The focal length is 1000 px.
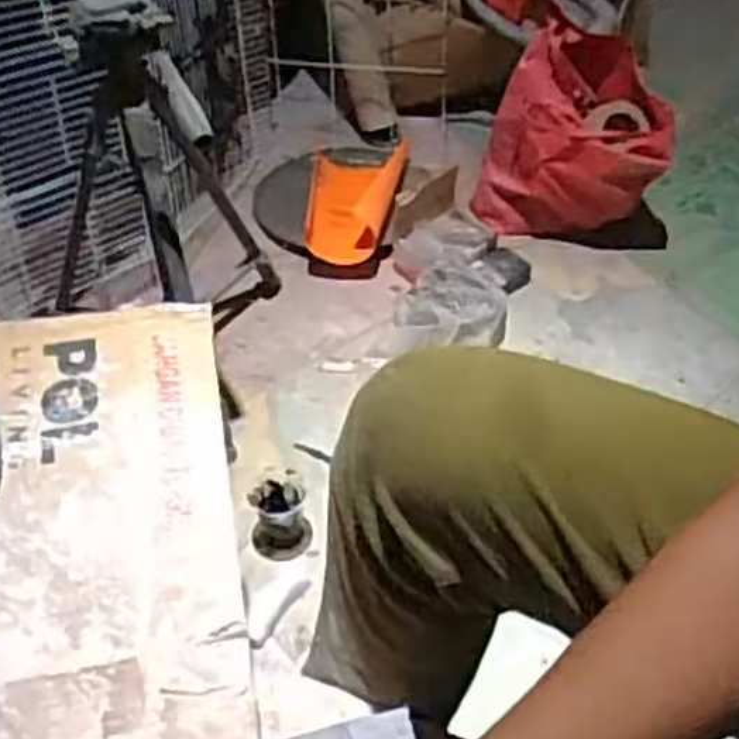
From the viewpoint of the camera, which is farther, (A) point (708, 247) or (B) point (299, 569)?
(A) point (708, 247)

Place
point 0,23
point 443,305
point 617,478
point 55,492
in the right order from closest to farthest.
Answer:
point 617,478 → point 55,492 → point 0,23 → point 443,305

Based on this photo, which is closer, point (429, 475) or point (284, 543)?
point (429, 475)

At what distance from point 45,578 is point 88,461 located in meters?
0.093

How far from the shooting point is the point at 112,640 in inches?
25.94

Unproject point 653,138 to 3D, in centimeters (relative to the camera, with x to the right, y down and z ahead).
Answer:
(40.2, -32.6, 138.7)

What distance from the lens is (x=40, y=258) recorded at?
133.6 centimetres

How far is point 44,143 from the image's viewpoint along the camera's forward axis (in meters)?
1.239

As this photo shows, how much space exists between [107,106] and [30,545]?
50.5 cm

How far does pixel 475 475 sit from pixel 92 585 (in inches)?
12.52

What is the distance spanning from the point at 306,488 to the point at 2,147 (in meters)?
0.536

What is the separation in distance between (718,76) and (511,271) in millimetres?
671

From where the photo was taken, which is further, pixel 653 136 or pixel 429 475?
pixel 653 136

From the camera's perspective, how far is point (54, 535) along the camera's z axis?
713mm

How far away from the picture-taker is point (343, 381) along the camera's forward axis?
1.357 metres

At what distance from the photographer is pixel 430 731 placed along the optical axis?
628mm

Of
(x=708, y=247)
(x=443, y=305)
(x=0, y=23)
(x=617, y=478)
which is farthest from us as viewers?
(x=708, y=247)

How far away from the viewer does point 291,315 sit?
1433mm

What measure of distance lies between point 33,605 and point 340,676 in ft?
0.681

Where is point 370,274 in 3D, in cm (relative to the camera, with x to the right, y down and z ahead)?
(0.3, -13.8, 146.5)

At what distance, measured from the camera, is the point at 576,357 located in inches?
55.17

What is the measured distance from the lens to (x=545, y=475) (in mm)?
492

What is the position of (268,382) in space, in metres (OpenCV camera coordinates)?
(-0.134, 0.019, 1.363)
